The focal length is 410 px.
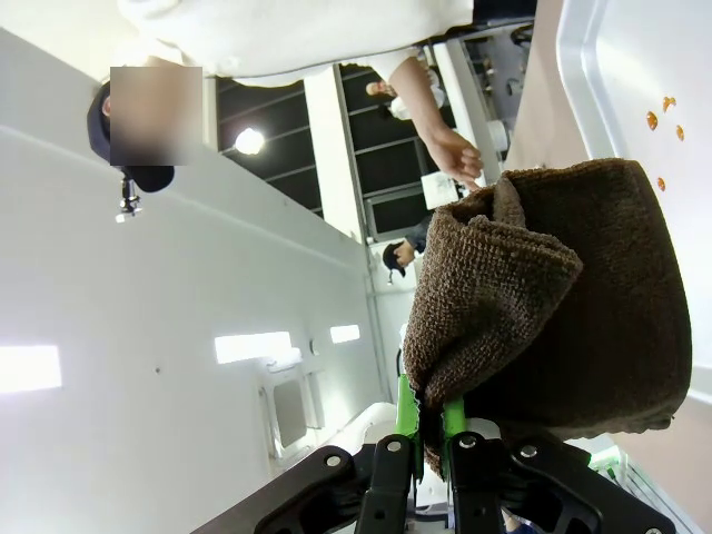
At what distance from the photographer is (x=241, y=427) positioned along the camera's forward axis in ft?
8.403

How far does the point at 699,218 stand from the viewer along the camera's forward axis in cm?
21.1

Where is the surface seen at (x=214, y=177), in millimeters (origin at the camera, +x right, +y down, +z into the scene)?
(-1044, -784, 2944)

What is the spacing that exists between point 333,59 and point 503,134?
4.015 metres

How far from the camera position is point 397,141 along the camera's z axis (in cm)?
579.8

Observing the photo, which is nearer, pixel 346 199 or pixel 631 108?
pixel 631 108

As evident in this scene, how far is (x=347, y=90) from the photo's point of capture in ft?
18.755

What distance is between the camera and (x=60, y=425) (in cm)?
134.0

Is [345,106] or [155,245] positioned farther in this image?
[345,106]

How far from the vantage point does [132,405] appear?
1.772m

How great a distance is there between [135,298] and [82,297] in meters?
0.349

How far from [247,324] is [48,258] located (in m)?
1.645

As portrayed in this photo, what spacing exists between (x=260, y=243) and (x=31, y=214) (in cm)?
210.8

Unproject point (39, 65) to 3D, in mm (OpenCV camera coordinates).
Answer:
(-1647, -1136, 1466)

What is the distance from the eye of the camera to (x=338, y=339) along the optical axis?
4.504m

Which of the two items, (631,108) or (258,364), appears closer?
(631,108)

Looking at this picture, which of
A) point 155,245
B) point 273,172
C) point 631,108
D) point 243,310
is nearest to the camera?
point 631,108

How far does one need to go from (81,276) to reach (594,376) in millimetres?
2060

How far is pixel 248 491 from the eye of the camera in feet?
7.861

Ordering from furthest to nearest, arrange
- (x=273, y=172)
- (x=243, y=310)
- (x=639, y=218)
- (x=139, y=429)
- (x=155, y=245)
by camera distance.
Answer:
(x=273, y=172) > (x=243, y=310) > (x=155, y=245) > (x=139, y=429) > (x=639, y=218)

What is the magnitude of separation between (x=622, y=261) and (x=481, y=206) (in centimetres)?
5.5

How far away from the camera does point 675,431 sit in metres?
0.268

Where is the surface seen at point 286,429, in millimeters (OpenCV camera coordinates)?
(-504, 1197, 3052)
